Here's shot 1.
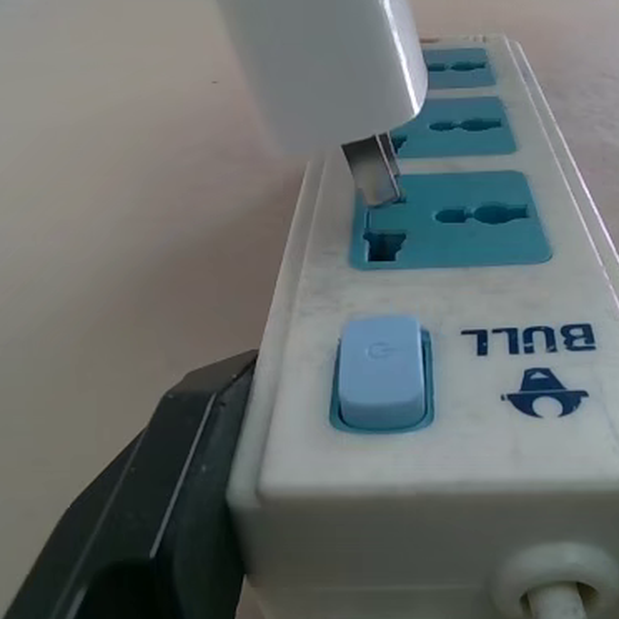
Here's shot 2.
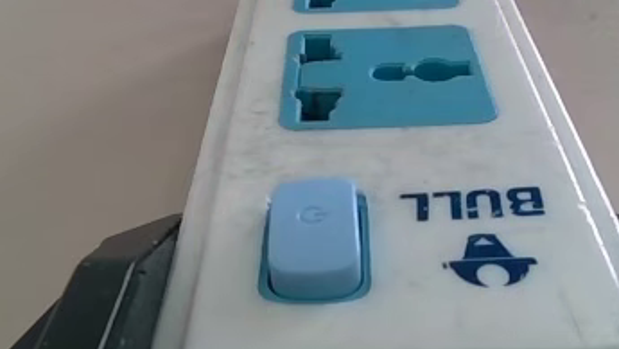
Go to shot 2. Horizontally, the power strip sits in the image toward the right.
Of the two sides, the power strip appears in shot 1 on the right.
